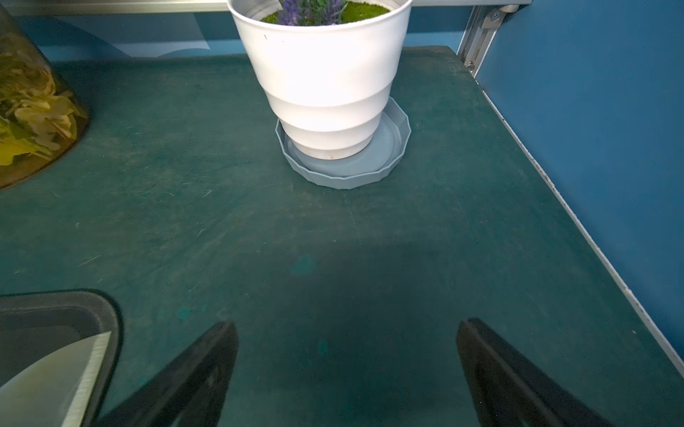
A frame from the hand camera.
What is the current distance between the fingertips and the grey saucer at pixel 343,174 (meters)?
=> 0.157
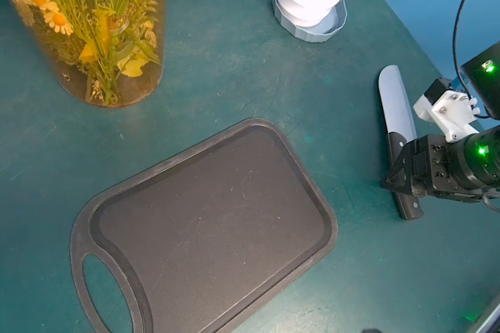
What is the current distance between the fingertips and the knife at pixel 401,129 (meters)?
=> 0.445
